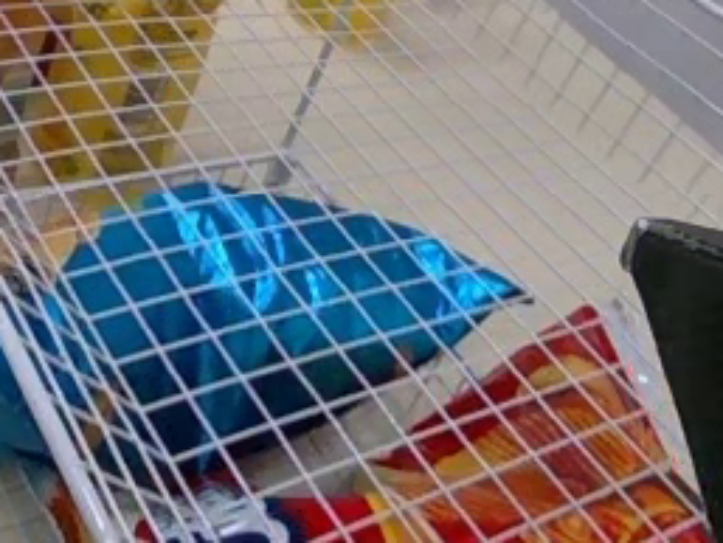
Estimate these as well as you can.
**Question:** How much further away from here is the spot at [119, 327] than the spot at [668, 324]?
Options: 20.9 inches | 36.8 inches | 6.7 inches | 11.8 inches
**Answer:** 6.7 inches

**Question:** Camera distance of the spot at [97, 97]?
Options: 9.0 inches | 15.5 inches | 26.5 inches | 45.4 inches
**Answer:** 15.5 inches

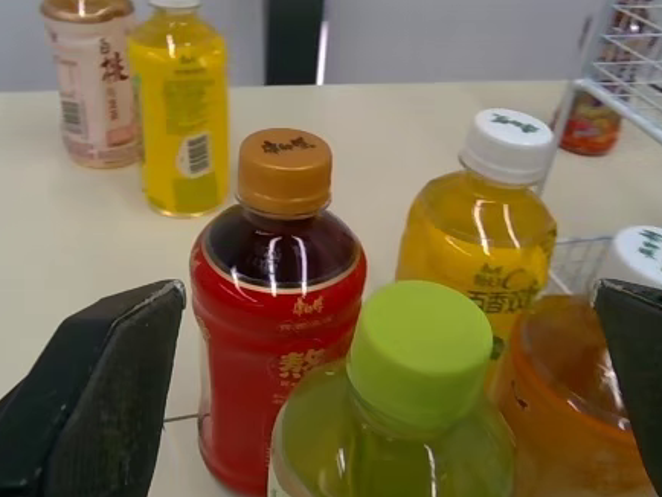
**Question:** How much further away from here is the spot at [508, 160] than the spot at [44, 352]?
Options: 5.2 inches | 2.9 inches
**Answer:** 5.2 inches

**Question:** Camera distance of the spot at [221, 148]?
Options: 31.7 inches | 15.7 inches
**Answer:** 15.7 inches

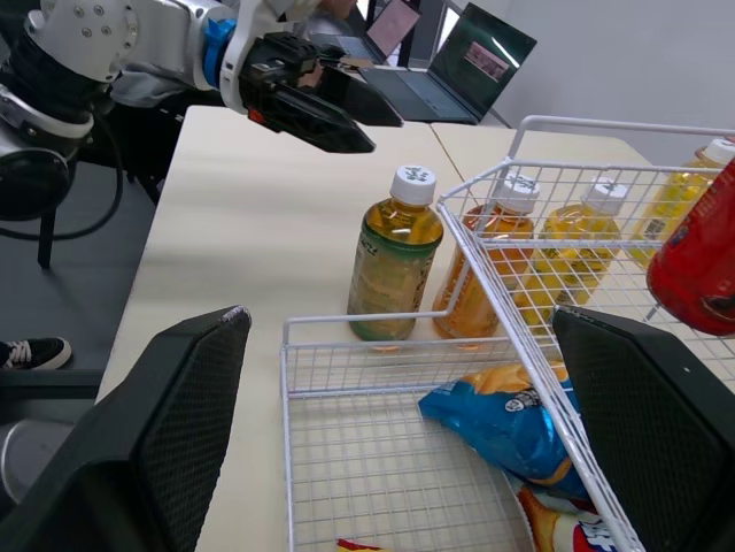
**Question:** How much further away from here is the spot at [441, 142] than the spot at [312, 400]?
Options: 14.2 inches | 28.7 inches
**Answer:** 14.2 inches

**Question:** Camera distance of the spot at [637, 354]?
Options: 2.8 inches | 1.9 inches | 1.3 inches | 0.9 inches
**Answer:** 2.8 inches

